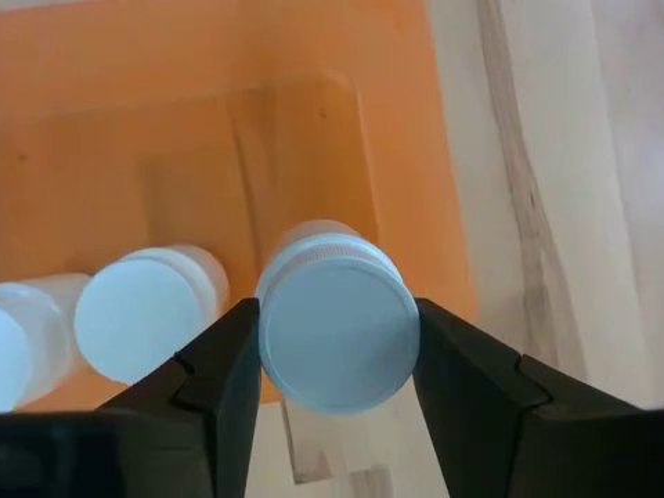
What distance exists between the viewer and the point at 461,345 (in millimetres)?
81

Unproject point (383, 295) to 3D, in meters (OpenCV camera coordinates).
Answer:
(0.011, 0.010, 0.095)

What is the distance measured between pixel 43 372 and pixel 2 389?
1.1 centimetres

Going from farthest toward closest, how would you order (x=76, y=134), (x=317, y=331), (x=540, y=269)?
(x=540, y=269) > (x=76, y=134) > (x=317, y=331)

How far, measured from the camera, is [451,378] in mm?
82

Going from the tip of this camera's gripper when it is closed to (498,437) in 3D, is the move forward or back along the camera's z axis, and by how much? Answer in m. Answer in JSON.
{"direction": "back", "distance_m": 0.042}

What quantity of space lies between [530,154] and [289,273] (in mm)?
167

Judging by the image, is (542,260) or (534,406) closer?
(534,406)

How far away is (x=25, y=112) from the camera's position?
0.603 feet

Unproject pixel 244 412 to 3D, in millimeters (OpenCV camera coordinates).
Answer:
(-16, 30, 80)

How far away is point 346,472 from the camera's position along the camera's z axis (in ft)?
0.671

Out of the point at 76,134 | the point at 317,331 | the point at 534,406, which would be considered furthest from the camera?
the point at 76,134

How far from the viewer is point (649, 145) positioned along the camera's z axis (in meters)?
0.225

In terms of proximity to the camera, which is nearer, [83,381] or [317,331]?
[317,331]

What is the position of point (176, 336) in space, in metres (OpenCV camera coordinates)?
(-0.044, 0.025, 0.123)

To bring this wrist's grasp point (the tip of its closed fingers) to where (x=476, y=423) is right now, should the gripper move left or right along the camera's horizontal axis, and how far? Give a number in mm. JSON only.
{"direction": "right", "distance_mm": 20}

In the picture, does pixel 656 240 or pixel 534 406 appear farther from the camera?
pixel 656 240

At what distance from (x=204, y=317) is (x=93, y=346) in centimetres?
3.1

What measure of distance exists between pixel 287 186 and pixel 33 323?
112 mm

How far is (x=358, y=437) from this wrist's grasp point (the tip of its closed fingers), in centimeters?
11.7

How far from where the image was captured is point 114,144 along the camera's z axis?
7.46 inches

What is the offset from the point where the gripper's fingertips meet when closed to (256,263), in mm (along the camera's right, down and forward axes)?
(-37, -12, 89)

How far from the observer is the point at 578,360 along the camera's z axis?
220 mm

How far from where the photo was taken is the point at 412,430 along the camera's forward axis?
20.9cm

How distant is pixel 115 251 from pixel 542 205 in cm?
19.6

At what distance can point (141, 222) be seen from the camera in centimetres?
19.1

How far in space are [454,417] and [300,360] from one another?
32 millimetres
